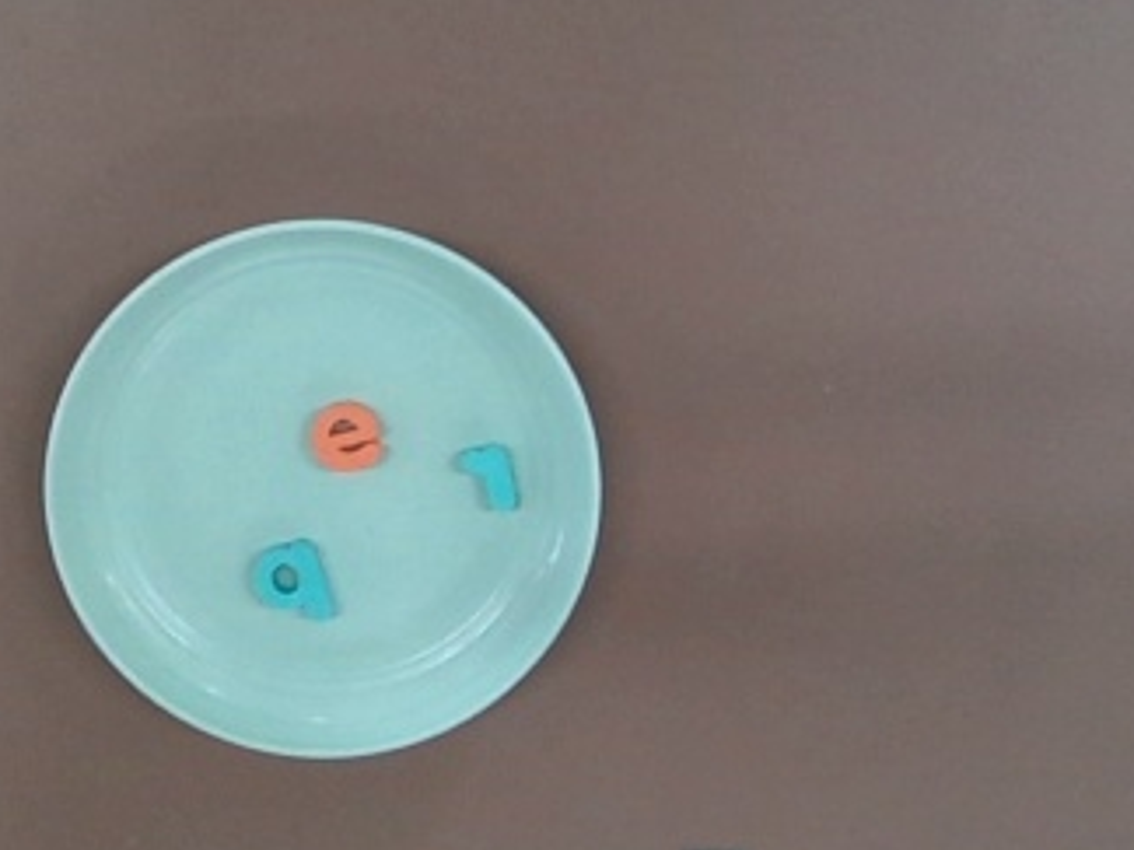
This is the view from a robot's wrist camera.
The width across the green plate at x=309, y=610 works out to 199 millimetres.
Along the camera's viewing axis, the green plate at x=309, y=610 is 516 millimetres out.
